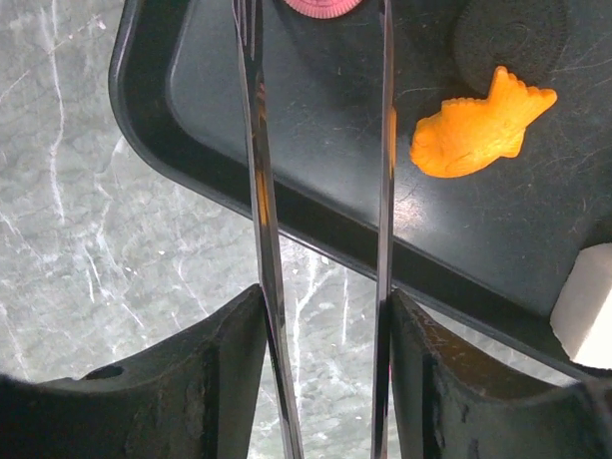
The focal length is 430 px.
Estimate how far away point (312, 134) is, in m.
0.211
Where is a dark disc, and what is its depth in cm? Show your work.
Pixel: (509, 30)
Endpoints: (453, 47), (563, 47)
Apparent size = 563 - 453 = 110 px
True size: about 4.4 cm
Depth = focal length * true size / apparent size = 430 * 4.4 / 110 = 17.2 cm
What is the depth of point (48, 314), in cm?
28.0
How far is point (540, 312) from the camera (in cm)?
24.8
